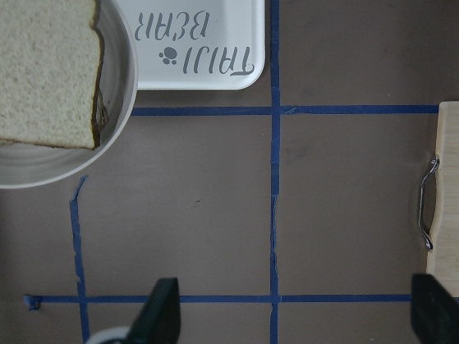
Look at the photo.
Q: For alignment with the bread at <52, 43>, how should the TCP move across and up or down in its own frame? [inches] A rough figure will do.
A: Left by 6 inches; up by 5 inches
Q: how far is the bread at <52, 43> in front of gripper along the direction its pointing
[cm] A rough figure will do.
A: 11 centimetres
